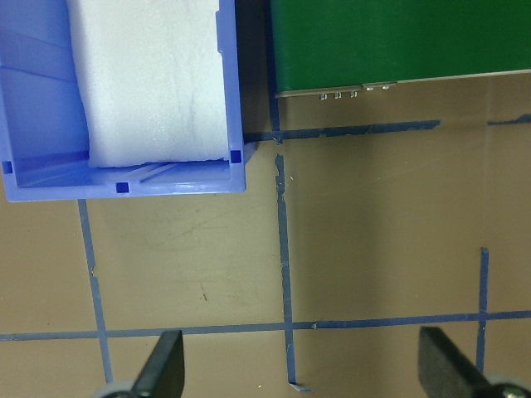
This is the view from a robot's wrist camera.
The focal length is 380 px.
**Question:** Which way is the blue bin @ x=43, y=123 from the gripper, left or right?
**Answer:** Left

**Question:** In gripper-forward terms, how far away is the blue bin @ x=43, y=123 from the tips? [mm] No need to be exact.
**Answer:** 205 millimeters

**Question:** As the gripper's camera sees it, which way, up or down, to aim at the blue bin @ x=43, y=123?
**Answer:** Up

